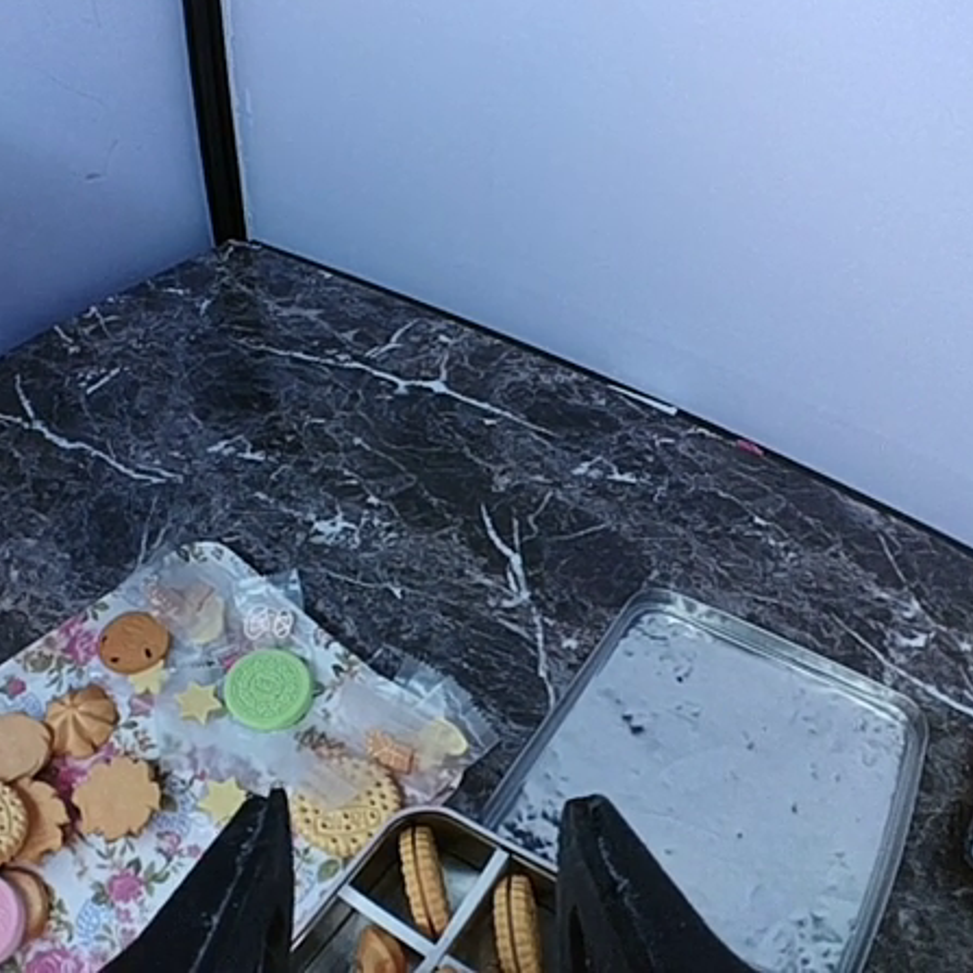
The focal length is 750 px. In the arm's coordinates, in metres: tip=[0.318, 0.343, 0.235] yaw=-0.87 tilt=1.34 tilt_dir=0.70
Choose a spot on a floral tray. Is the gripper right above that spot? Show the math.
Floral tray: pixel (112, 887)
Where the gripper would land: below the picture
Gap right in the picture ≈ -0.136 m
Gap up in the picture ≈ 0.052 m
Picture right, in the arm's axes = (cos(yaw), sin(yaw)) = (cos(-0.87), sin(-0.87)) = (0.645, -0.764)
Picture up, in the arm's axes = (-sin(yaw), cos(yaw)) = (0.764, 0.645)
Move = gap right * picture right + gap up * picture up = -0.136 * (0.645, -0.764) + 0.052 * (0.764, 0.645) = (-0.048, 0.137) m
New position = tip + move = (0.318, 0.343) + (-0.048, 0.137) = (0.270, 0.480) m
Length of the move = sqrt((-0.048)^2 + 0.137^2) = 0.145 m
Lined up (within 0.02 m)? 0.145 >= 0.02, so no
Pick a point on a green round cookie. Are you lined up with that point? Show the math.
Green round cookie: pixel (266, 684)
Where the gripper would land: below the picture
Gap right in the picture ≈ -0.075 m
Gap up in the picture ≈ 0.162 m
Picture right, in the arm's axes = (cos(yaw), sin(yaw)) = (cos(-0.87), sin(-0.87)) = (0.645, -0.764)
Picture up, in the arm's axes = (-sin(yaw), cos(yaw)) = (0.764, 0.645)
Move = gap right * picture right + gap up * picture up = -0.075 * (0.645, -0.764) + 0.162 * (0.764, 0.645) = (0.075, 0.162) m
New position = tip + move = (0.318, 0.343) + (0.075, 0.162) = (0.393, 0.505) m
Length of the move = sqrt(0.075^2 + 0.162^2) = 0.179 m
Lined up (within 0.02 m)? 0.179 >= 0.02, so no
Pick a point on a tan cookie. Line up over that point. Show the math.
Tan cookie: pixel (118, 797)
Where the gripper would land: below the picture
Gap right in the picture ≈ -0.135 m
Gap up in the picture ≈ 0.091 m
Picture right, in the arm's axes = (cos(yaw), sin(yaw)) = (cos(-0.87), sin(-0.87)) = (0.645, -0.764)
Picture up, in the arm's axes = (-sin(yaw), cos(yaw)) = (0.764, 0.645)
Move = gap right * picture right + gap up * picture up = -0.135 * (0.645, -0.764) + 0.091 * (0.764, 0.645) = (-0.018, 0.162) m
New position = tip + move = (0.318, 0.343) + (-0.018, 0.162) = (0.300, 0.505) m
Length of the move = sqrt((-0.018)^2 + 0.162^2) = 0.163 m
Lined up before moving (within 0.02 m)? 0.163 >= 0.02, so no
